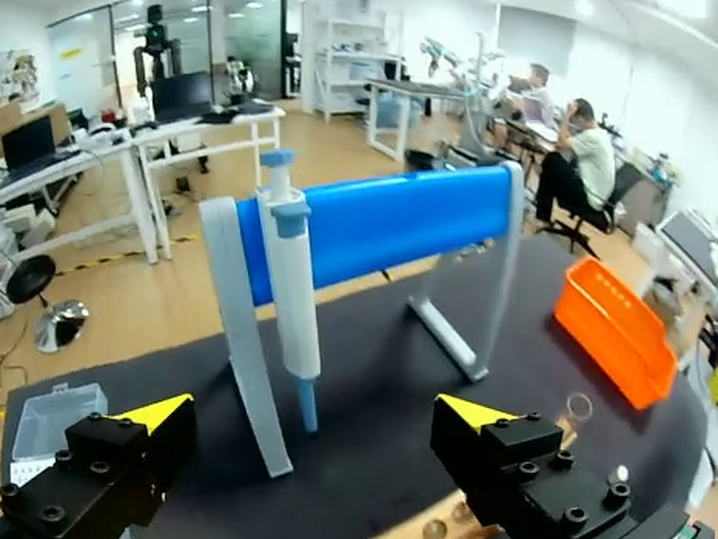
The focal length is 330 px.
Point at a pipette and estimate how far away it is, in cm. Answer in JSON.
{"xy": [291, 287], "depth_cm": 18.5}
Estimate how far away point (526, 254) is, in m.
0.61
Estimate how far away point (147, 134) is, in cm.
134.9
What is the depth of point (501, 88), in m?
2.31
